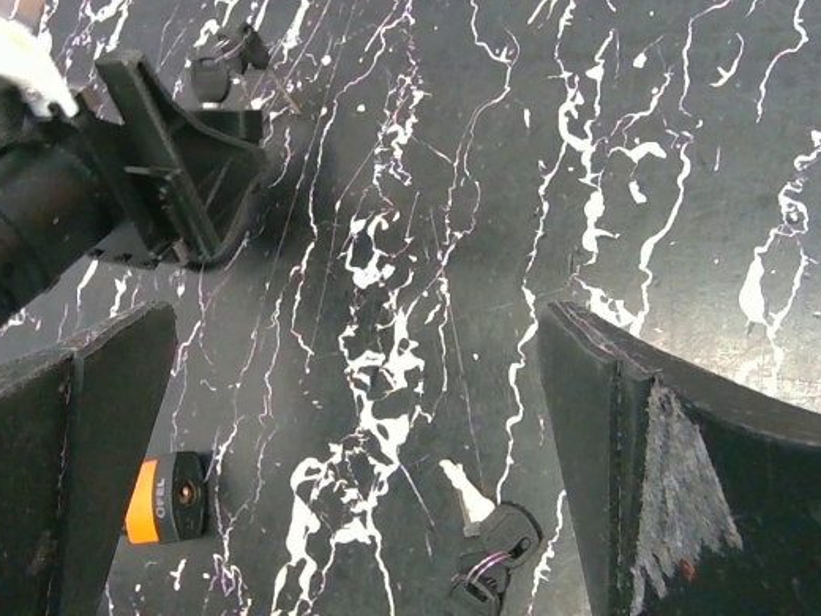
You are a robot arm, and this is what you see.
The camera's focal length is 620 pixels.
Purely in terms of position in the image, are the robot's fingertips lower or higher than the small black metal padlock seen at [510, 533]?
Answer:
Higher.
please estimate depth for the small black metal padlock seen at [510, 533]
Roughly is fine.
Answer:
About 26 cm.
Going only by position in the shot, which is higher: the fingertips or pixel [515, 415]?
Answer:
The fingertips.
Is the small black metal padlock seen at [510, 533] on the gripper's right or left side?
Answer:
Right.
